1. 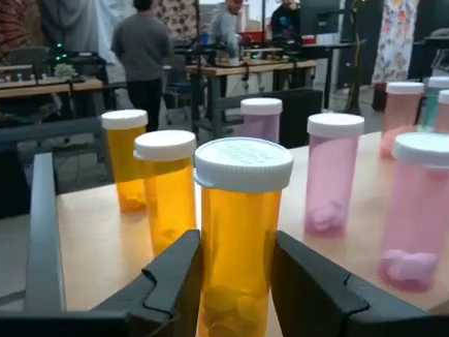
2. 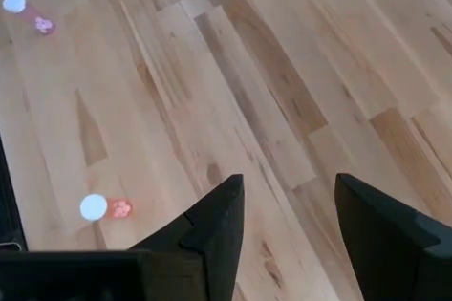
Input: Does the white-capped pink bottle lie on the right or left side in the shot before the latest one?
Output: Right
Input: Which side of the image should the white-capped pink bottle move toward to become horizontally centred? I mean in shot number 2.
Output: Right
